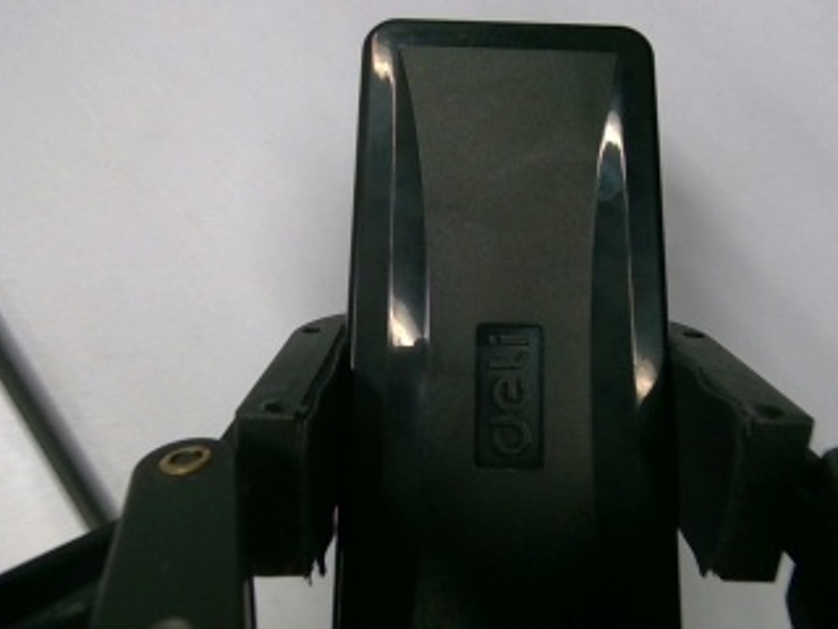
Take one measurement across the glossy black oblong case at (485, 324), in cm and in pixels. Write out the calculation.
Actual size: about 4.3 cm
Opposite edges: (352, 324), (663, 324)
Size in pixels = 663 - 352 = 311 px
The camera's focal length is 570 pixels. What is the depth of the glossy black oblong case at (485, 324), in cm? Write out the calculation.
Distance = focal length * actual size / size in pixels = 570 * 4.3 / 311 = 7.9 cm
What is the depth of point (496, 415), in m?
0.074
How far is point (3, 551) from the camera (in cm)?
12.5
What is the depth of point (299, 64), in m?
0.157
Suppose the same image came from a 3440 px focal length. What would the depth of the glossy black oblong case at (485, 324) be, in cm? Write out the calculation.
Distance = focal length * actual size / size in pixels = 3440 * 4.3 / 311 = 47.6 cm
